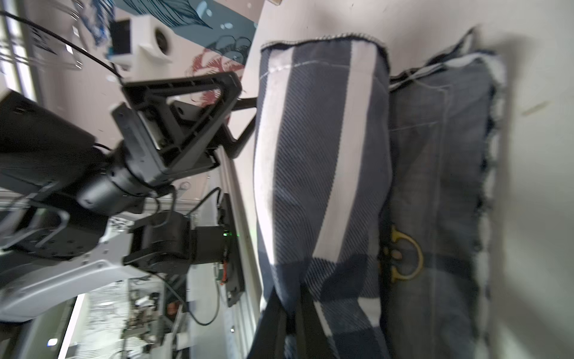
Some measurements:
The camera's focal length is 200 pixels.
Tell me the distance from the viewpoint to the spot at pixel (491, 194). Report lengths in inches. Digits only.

3.5

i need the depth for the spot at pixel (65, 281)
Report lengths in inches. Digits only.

10.3

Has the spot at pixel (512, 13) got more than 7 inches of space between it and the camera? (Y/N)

N

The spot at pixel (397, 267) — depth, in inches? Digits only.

4.7

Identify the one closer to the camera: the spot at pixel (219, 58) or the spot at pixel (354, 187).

spot at pixel (354, 187)

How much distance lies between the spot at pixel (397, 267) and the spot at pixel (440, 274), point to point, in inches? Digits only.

0.9

